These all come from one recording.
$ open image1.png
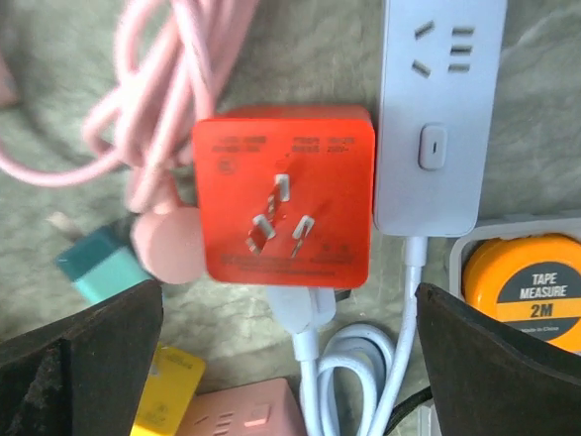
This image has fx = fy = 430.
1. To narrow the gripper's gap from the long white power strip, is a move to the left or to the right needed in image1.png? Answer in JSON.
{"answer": "right"}
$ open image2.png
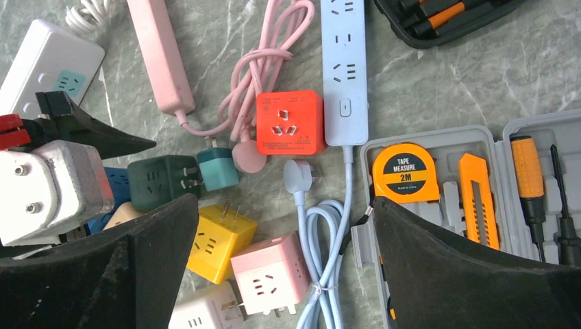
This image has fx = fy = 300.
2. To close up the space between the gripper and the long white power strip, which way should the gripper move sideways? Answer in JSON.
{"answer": "left"}
